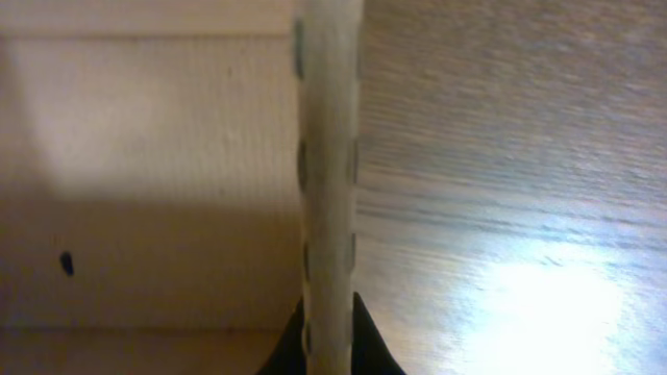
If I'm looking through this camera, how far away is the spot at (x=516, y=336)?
165 millimetres

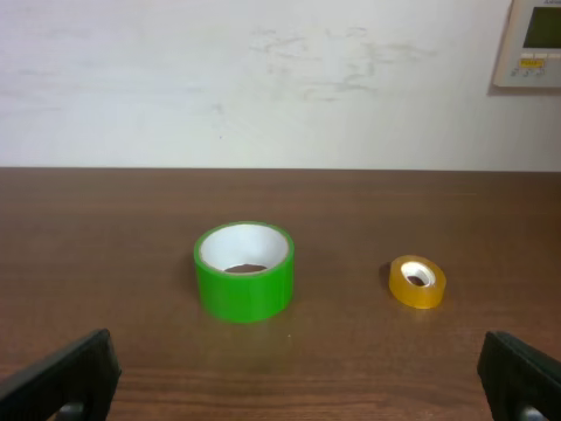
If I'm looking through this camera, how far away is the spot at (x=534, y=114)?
592 millimetres

